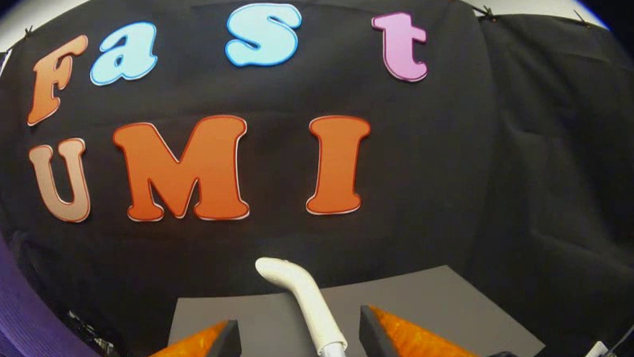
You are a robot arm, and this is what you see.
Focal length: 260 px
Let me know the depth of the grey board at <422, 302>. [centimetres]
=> About 36.7 cm.
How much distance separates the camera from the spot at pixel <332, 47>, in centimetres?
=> About 66.2 cm.
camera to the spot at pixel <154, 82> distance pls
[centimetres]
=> About 56.1 cm.
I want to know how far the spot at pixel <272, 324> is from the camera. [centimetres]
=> About 30.8 cm.
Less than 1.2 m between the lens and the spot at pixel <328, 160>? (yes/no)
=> Yes.
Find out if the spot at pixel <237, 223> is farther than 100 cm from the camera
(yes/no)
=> No.
